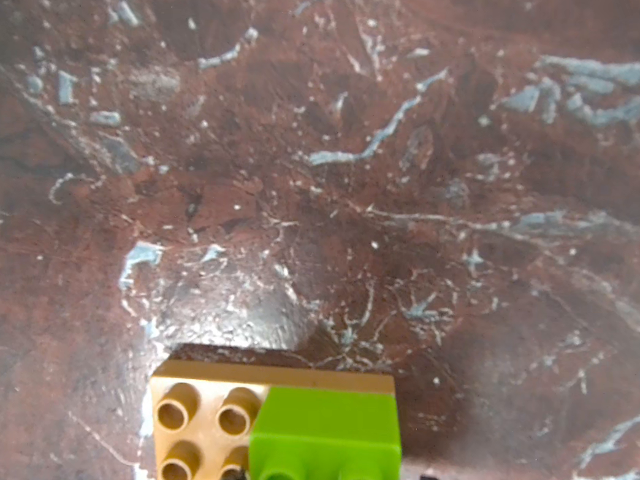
(1) Please identify which of the small lime green lego brick at (326, 474) and the tan lego brick at (194, 430) is nearest the camera.
Solution: Between the small lime green lego brick at (326, 474) and the tan lego brick at (194, 430), the one closer to the camera is the small lime green lego brick.
(2) The tan lego brick at (194, 430) and the small lime green lego brick at (326, 474): distance in cm?
Solution: A straight line from the tan lego brick at (194, 430) to the small lime green lego brick at (326, 474) would be 4.1 centimetres long.
(3) Measure the spot at pixel (81, 215) to the spot at pixel (375, 131), straight line. [cm]
Solution: The 3D distance between the spot at pixel (81, 215) and the spot at pixel (375, 131) comes to 8.0 centimetres.
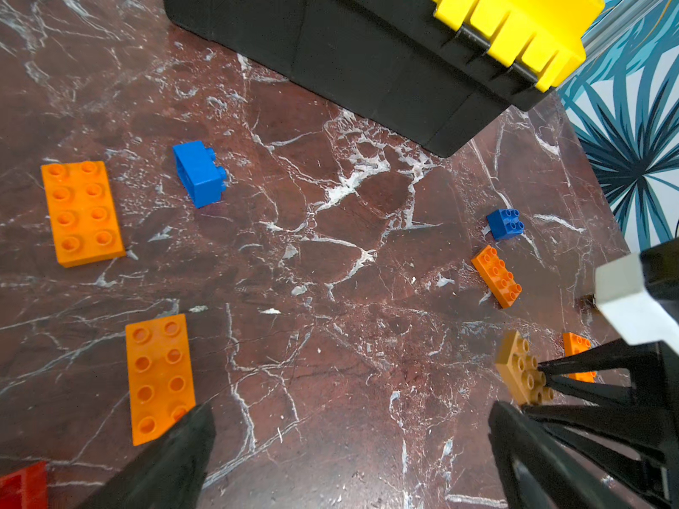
(4) Please identify which of the spot at pixel (539, 356) and the spot at pixel (254, 134) is nearest the camera.
Solution: Between the spot at pixel (539, 356) and the spot at pixel (254, 134), the one closer to the camera is the spot at pixel (254, 134).
(5) The spot at pixel (278, 321) and the spot at pixel (431, 275): distance in cm?
Solution: A straight line from the spot at pixel (278, 321) to the spot at pixel (431, 275) would be 16.4 centimetres long.
(6) Measure the spot at pixel (571, 137) to the bench at (340, 273), straight line. [cm]
Solution: The 3D distance between the spot at pixel (571, 137) and the bench at (340, 273) comes to 59.4 centimetres.
